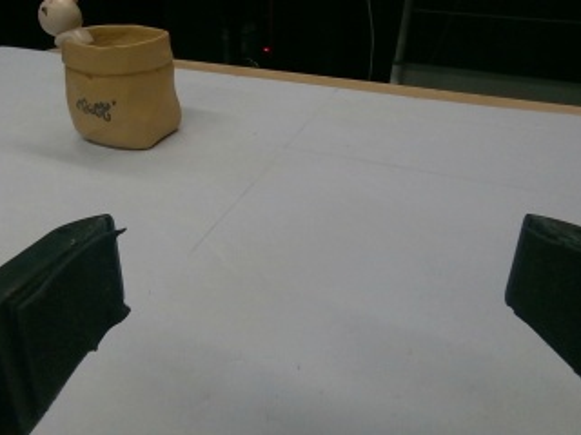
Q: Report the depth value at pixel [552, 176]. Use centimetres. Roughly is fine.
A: 27
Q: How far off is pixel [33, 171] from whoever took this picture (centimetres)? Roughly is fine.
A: 27
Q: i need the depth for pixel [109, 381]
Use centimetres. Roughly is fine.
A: 15
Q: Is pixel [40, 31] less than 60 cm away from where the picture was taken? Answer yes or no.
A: No
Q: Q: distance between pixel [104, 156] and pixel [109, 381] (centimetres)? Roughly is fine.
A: 19
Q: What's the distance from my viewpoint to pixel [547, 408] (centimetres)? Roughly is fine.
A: 14
